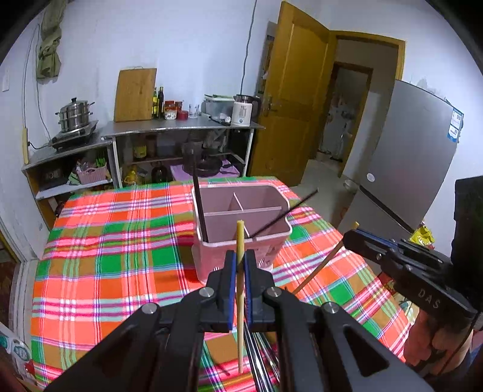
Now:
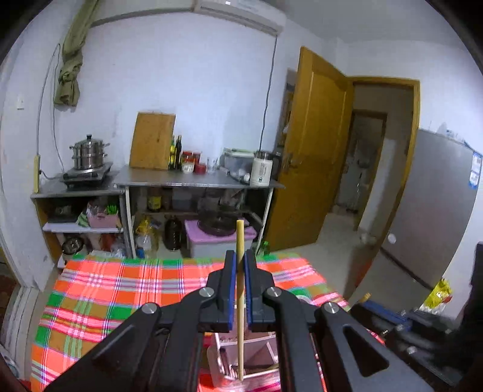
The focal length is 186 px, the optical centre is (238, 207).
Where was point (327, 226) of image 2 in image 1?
[310, 171]
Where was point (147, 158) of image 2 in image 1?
[131, 111]
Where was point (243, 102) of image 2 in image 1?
[223, 52]
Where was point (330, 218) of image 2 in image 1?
[312, 163]
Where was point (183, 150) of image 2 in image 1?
[165, 100]
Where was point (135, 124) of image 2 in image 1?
[117, 82]
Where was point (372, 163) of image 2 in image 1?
[356, 114]
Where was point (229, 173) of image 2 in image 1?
[211, 118]
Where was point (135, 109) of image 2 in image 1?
[117, 68]
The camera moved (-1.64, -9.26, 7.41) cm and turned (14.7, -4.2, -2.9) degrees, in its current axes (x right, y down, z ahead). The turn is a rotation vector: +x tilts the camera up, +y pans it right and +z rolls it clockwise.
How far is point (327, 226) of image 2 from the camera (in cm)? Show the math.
In image 1: (310, 171)
Lens distortion: too large to triangulate
Depth by eye ≈ 263.6 cm
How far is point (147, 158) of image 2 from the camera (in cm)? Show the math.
In image 1: (131, 111)
Lens distortion: too large to triangulate
Depth by eye ≈ 127.2 cm
